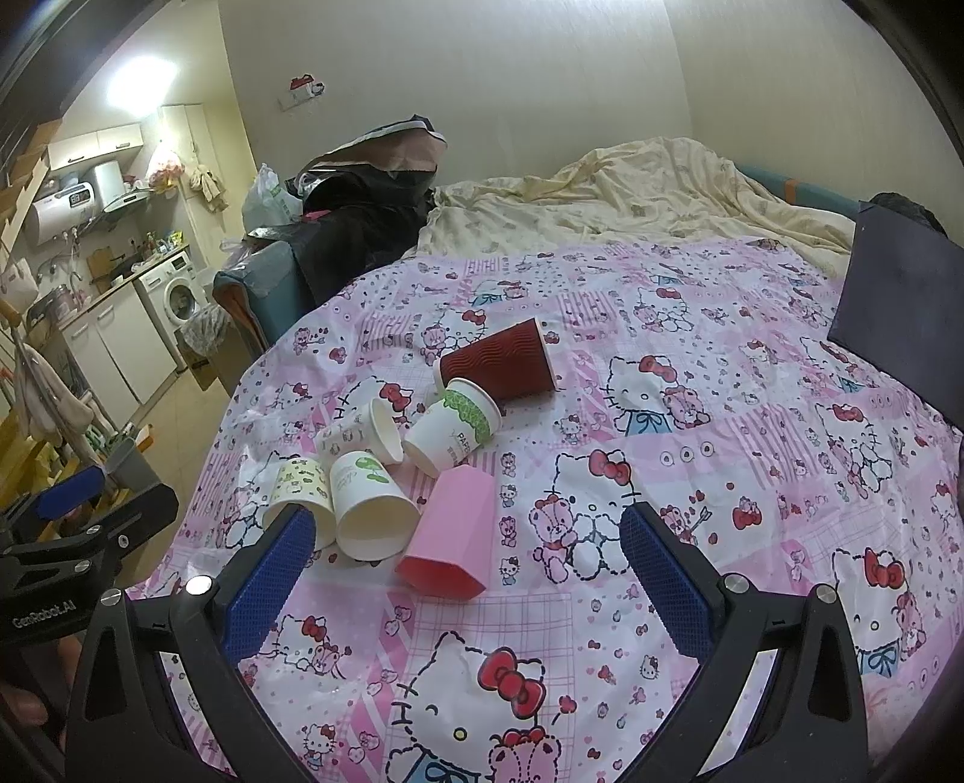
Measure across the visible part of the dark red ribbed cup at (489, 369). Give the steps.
Real size: about 12.8 cm
Edges: (437, 385), (547, 353)
Apparent size = sqrt((547 - 437)^2 + (385 - 353)^2) = 115 px
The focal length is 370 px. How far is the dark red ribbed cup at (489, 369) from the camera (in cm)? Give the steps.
Distance = focal length * real size / apparent size = 370 * 12.8 / 115 = 41.2 cm
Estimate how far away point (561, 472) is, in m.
0.341
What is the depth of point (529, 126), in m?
1.292
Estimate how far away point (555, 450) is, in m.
0.364
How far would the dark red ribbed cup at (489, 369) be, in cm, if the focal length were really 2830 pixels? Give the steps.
Distance = focal length * real size / apparent size = 2830 * 12.8 / 115 = 315.0 cm
